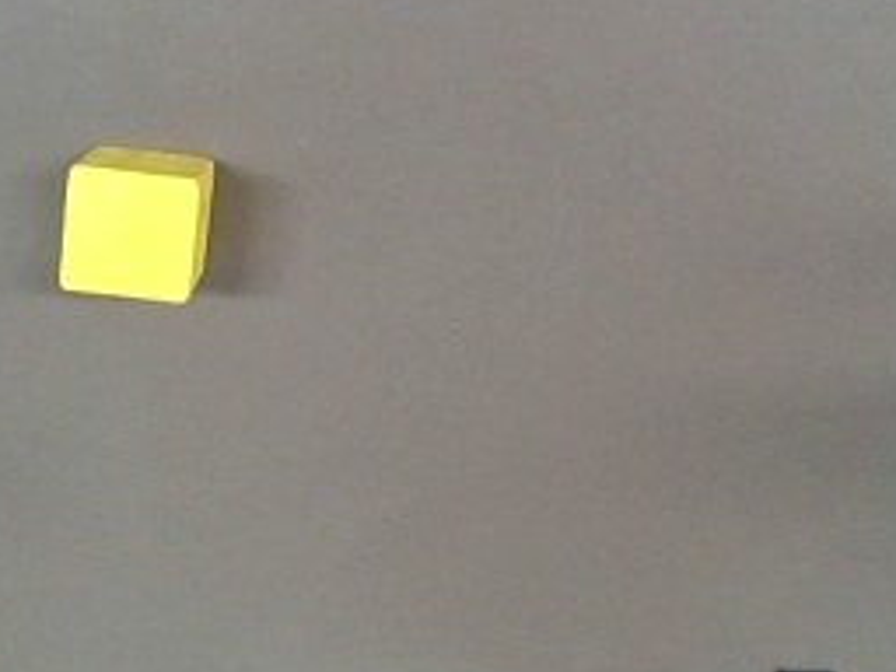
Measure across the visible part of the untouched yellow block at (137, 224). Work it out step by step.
Physical size: about 5.5 cm
Edges: (63, 216), (209, 232)
Size in the image = sqrt((209 - 63)^2 + (232 - 216)^2) = 147 px
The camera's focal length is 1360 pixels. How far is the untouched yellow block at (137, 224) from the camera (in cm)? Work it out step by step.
Distance = focal length * physical size / size in the image = 1360 * 5.5 / 147 = 50.9 cm
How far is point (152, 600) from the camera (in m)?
0.602
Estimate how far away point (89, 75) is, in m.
0.552
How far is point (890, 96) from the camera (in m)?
0.561
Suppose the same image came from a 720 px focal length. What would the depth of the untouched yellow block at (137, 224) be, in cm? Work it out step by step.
Distance = focal length * physical size / size in the image = 720 * 5.5 / 147 = 26.9 cm
